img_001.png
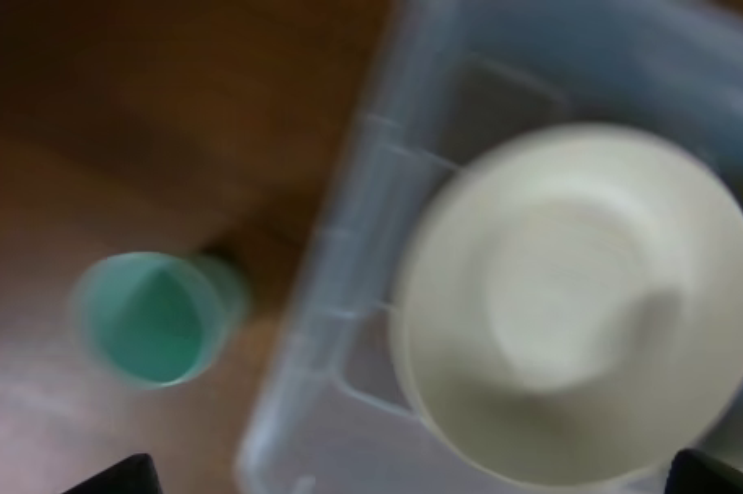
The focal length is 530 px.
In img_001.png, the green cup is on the left.
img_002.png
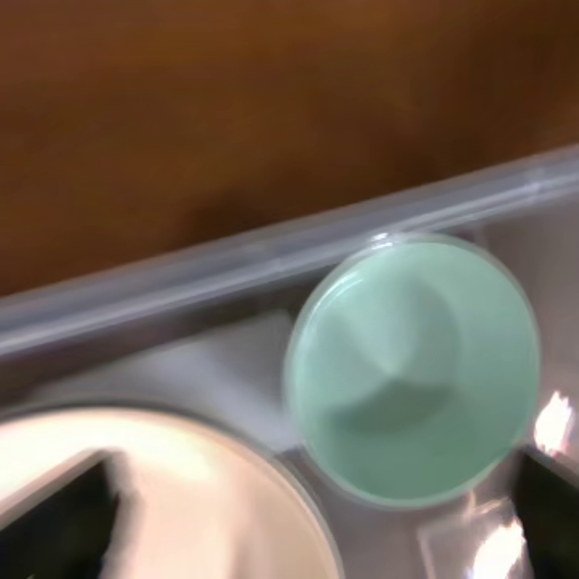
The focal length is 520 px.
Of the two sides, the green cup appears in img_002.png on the right.
